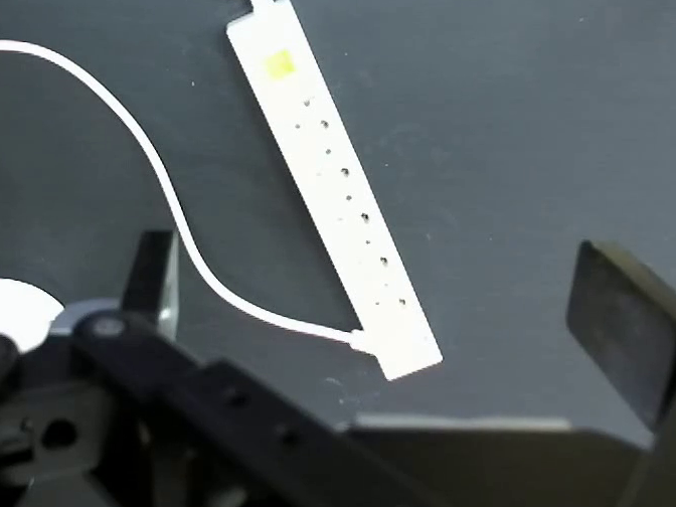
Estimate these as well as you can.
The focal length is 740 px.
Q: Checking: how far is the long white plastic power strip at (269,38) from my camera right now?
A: approximately 53.2 centimetres
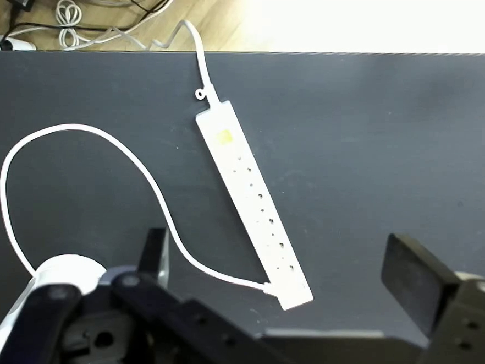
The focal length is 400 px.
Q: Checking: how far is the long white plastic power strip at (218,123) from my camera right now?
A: approximately 53.1 centimetres
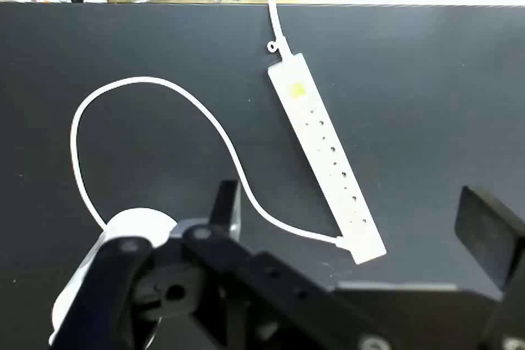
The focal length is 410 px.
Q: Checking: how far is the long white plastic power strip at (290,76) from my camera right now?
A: approximately 53.3 centimetres
